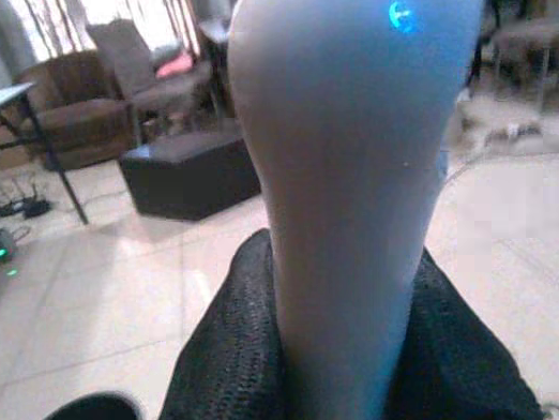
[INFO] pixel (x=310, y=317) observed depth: 0.058 metres
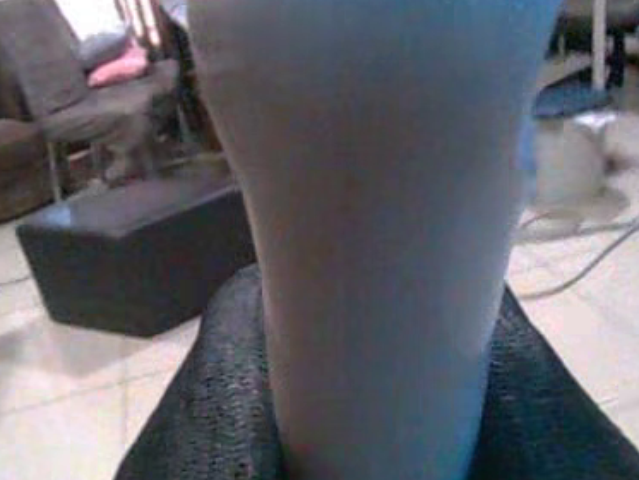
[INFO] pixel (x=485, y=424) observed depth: 0.064 metres
